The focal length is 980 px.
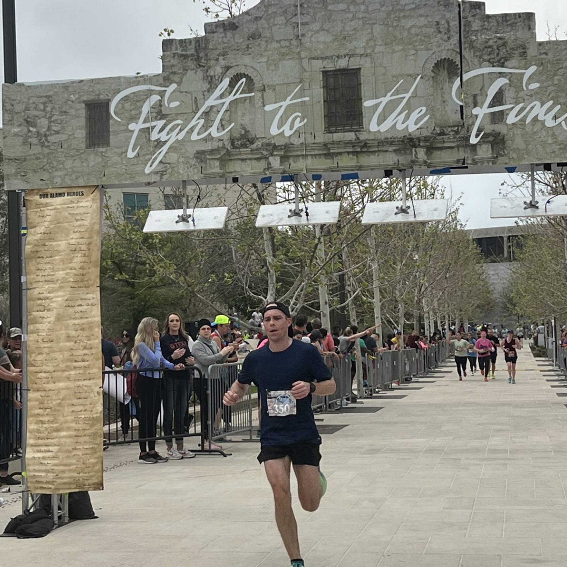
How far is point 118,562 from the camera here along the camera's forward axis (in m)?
7.70

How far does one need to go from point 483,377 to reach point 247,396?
20638 mm

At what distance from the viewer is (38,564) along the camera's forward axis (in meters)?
7.79

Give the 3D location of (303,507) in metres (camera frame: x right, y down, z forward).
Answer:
(0.14, 1.58, 6.95)

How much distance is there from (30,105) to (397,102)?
3.58 m

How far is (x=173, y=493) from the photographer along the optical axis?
431 inches

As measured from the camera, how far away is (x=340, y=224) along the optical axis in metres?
23.8

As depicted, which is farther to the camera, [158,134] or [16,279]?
[16,279]

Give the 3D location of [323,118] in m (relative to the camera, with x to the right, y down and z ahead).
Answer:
(0.37, -1.52, 9.01)

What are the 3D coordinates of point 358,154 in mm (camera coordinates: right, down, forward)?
(687, -1190, 9030)

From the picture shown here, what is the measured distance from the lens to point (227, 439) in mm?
16192

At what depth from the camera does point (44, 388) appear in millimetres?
9281

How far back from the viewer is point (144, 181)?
30.7ft

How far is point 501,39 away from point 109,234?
26.2 m

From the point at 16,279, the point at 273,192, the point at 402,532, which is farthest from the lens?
the point at 273,192

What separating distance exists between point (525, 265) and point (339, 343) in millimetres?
43668

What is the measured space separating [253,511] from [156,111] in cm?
398

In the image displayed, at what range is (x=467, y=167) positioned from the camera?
8.99 metres

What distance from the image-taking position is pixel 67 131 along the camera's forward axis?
9.55 m

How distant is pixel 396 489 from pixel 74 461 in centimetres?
358

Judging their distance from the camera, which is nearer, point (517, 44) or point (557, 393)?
point (517, 44)

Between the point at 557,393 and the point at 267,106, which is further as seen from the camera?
the point at 557,393

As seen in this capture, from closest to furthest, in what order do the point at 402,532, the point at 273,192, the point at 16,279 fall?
1. the point at 402,532
2. the point at 16,279
3. the point at 273,192
